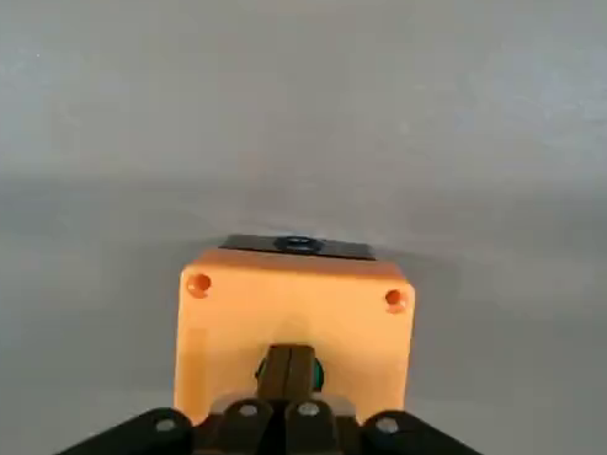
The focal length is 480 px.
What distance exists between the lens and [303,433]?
0.332 feet

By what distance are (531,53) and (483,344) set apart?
0.140 meters

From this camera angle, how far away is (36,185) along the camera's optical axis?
0.750 ft

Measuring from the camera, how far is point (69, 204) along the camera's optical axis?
0.230m

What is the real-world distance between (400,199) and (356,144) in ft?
0.110

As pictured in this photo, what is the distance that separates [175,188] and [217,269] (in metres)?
0.080

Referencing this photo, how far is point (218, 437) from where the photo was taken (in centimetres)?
10.0

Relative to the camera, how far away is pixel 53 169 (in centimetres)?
22.7

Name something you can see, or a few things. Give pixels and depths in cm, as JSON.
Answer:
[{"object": "orange button box", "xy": [292, 314], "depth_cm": 16.2}]

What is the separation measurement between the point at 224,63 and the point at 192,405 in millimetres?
146

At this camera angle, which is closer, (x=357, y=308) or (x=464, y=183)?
(x=357, y=308)

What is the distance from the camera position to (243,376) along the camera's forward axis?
16.3 cm

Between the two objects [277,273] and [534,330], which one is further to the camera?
[534,330]

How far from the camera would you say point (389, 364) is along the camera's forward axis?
16.4cm

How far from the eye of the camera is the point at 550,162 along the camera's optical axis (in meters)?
0.220

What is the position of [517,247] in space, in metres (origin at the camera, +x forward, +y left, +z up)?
(0.226, -0.103, -0.010)

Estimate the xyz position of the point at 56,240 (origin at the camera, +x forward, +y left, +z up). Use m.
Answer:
(0.232, 0.119, -0.006)

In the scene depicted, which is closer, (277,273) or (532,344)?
(277,273)
